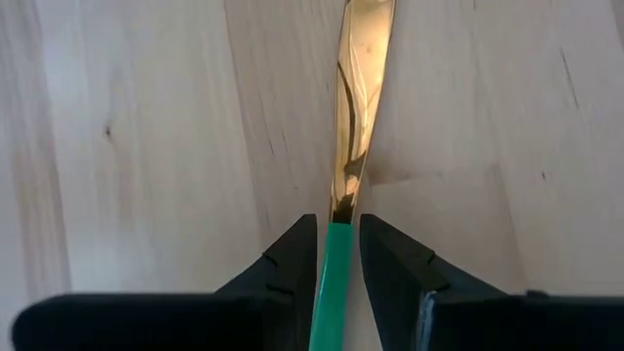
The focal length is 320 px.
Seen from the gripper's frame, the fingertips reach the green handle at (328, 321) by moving 0.4 cm left, 3.8 cm down and 0.3 cm back.
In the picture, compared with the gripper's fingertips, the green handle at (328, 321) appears lower.
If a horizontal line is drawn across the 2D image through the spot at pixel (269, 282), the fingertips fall above it.
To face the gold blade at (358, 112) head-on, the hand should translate 0.8 cm right and 3.4 cm up.
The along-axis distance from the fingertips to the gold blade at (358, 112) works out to 2.9 cm.
